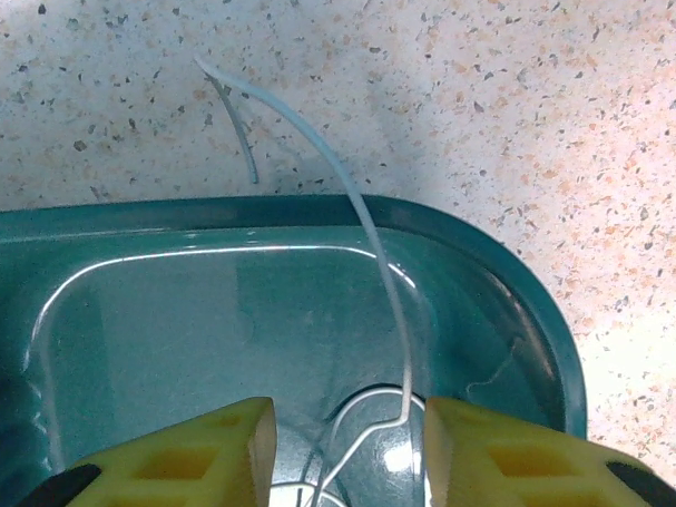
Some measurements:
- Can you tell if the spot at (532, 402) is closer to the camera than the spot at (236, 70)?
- Yep.
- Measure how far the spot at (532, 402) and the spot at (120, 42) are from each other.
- The estimated distance from the spot at (120, 42) to the spot at (532, 402) is 0.152 metres.
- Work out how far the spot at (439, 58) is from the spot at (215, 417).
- The spot at (215, 417) lies at a distance from the spot at (439, 58) of about 0.123 metres.
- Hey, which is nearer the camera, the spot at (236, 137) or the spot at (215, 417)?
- Measured from the camera, the closer of the spot at (236, 137) and the spot at (215, 417) is the spot at (215, 417).
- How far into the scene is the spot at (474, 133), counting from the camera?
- The spot at (474, 133) sits 0.144 metres from the camera.
